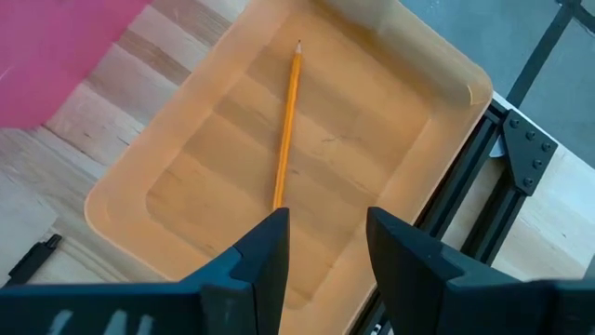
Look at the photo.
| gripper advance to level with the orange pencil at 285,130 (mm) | 166 |
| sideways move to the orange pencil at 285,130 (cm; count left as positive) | 3 |
